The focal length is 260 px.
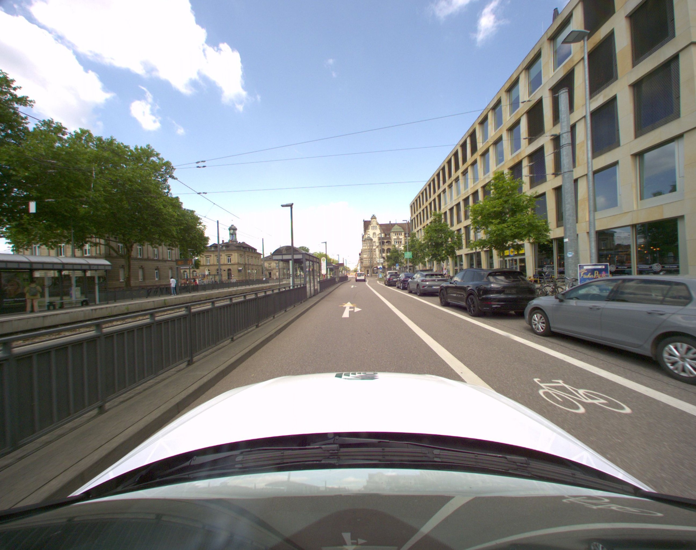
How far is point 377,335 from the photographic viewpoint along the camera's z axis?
6.39 m

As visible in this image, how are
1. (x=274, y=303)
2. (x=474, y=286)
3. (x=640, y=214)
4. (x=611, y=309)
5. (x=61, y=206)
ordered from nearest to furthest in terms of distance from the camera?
1. (x=611, y=309)
2. (x=274, y=303)
3. (x=474, y=286)
4. (x=640, y=214)
5. (x=61, y=206)

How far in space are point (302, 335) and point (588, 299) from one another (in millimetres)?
6111

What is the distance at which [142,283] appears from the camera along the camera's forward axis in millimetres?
43892

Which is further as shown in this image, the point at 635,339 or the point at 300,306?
the point at 300,306

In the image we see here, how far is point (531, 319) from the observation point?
6.47 metres

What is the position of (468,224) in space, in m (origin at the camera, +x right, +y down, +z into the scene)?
(7.25, -3.01, 16.31)

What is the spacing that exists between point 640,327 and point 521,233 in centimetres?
1121

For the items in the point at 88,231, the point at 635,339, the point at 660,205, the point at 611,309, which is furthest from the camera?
the point at 88,231

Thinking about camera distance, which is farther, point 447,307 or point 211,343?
point 447,307

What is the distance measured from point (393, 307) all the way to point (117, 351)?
9.60 m

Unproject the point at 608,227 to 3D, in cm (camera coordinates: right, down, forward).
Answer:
(1525, -273, 1555)

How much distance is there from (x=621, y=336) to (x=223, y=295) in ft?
91.8

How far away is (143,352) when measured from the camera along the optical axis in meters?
3.24

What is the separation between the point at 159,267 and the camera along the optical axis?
47.7 meters

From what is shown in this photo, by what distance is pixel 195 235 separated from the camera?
3557 centimetres

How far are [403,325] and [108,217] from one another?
106ft

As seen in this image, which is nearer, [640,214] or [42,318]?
[42,318]

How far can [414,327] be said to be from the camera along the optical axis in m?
7.18

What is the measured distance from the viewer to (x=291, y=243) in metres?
11.9

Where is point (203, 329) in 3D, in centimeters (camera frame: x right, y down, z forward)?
(-259, 95, 450)

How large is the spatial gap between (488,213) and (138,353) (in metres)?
16.3

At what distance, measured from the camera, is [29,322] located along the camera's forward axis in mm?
10637
